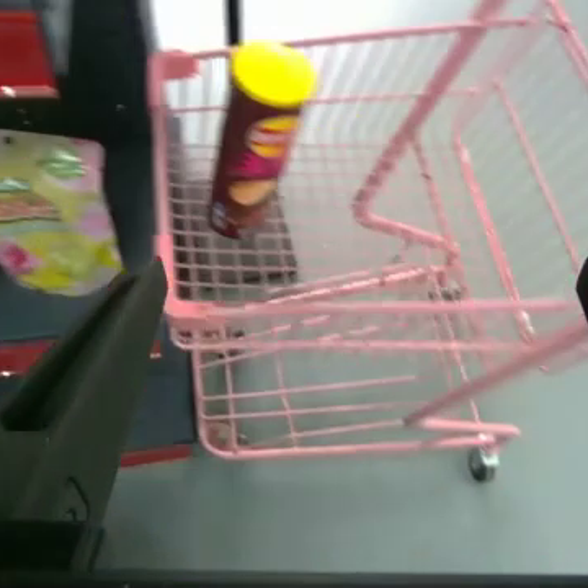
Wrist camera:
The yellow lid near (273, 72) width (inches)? My estimate is 2.6 in.
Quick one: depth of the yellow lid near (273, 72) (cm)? 43.4 cm or so.
